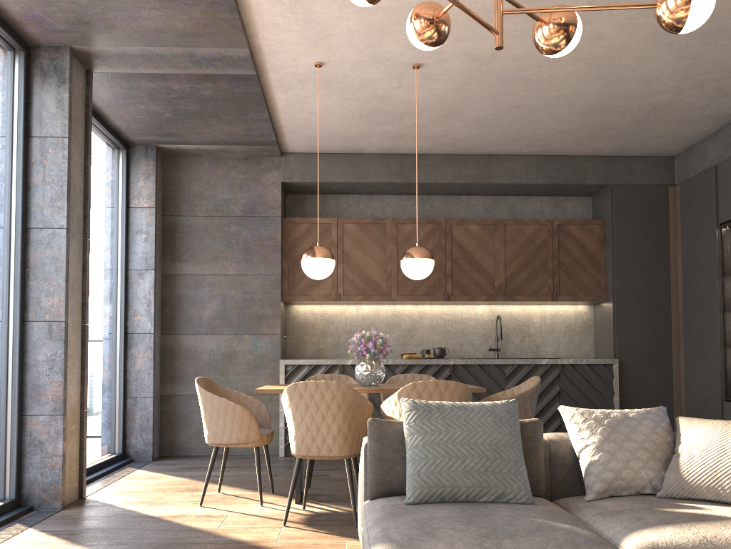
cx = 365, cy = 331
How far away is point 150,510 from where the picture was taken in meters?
3.99

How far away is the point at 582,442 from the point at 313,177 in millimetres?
4427

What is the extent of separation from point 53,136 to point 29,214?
0.53 meters

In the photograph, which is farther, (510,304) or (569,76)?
(510,304)

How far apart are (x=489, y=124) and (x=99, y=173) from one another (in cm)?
344

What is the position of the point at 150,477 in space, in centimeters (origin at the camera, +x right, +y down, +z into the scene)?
(-174, 118, 511)

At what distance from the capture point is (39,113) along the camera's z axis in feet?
13.5

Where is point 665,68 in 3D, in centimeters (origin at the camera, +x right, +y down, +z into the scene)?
(218, -191, 458)

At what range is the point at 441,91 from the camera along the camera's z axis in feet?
16.3

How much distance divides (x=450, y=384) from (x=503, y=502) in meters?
1.14

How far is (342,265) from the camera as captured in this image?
257 inches

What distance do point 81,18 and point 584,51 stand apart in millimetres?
3257

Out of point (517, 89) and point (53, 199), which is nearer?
point (53, 199)

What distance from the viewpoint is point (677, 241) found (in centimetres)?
649

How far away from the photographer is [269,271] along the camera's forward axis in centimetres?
636

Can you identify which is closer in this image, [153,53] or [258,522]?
[258,522]

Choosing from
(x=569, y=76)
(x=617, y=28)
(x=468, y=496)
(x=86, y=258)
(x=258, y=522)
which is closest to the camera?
(x=468, y=496)

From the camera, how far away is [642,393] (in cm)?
643

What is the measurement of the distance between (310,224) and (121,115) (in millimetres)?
2055

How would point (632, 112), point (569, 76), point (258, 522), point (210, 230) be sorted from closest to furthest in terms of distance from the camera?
point (258, 522) < point (569, 76) < point (632, 112) < point (210, 230)

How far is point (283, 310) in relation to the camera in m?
6.65

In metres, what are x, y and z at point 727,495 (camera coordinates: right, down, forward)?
(1.41, 0.63, 2.45)

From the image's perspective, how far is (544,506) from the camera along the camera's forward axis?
8.19ft
